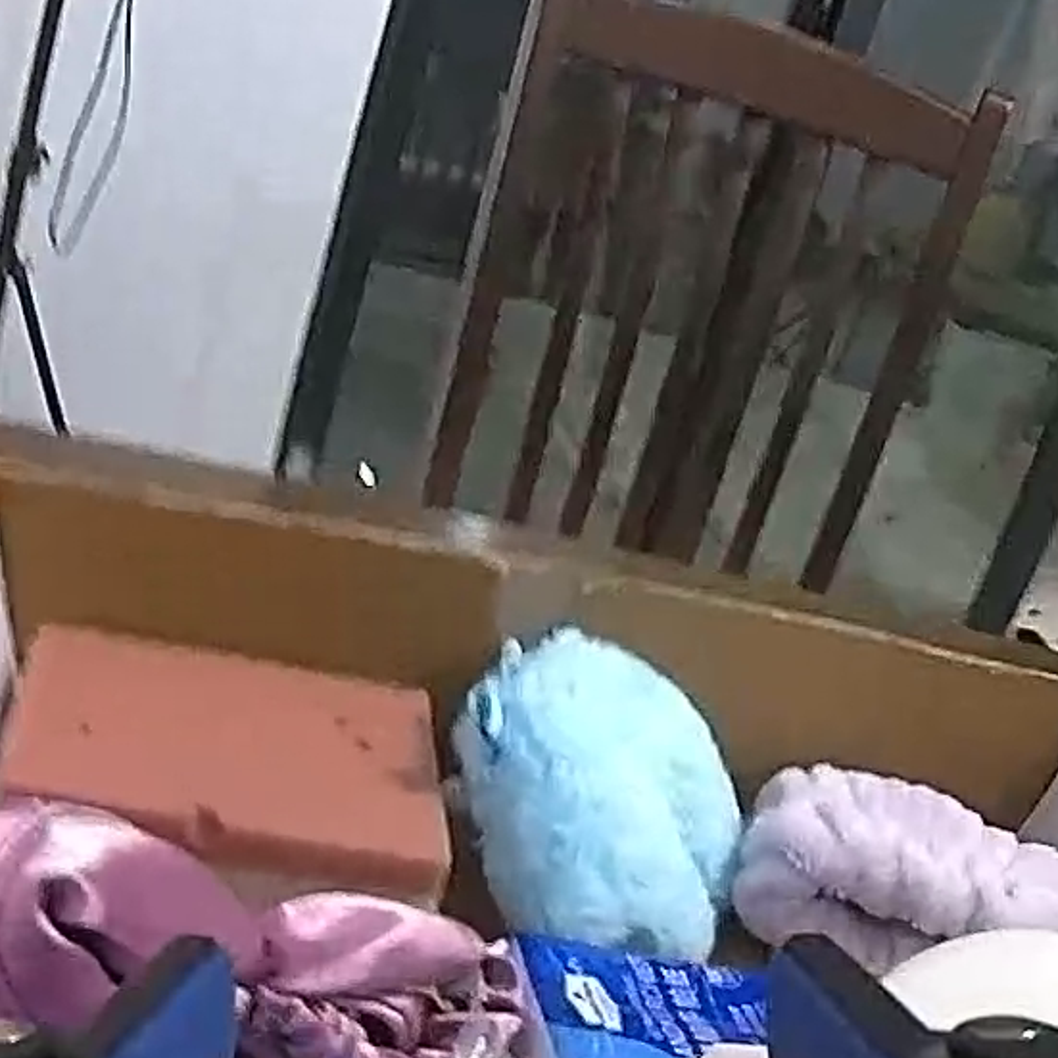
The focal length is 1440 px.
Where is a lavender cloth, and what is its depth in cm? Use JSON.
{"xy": [35, 905], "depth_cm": 20.6}
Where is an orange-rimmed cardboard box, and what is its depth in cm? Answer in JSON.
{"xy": [398, 601], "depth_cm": 35.4}
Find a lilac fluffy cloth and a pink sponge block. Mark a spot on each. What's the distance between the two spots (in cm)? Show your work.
Lilac fluffy cloth: pixel (868, 861), depth ≈ 33.6 cm
Pink sponge block: pixel (302, 784), depth ≈ 31.1 cm
Offset across the image ≈ 13.4 cm
Depth offset = 33.6 - 31.1 = 2.5 cm
Straight-line distance = √(offset across the image² + depth offset²) = √(13.4² + 2.5²) = 13.6 cm
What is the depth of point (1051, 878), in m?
0.36
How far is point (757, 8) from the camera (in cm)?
181.0
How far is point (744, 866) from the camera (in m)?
0.35
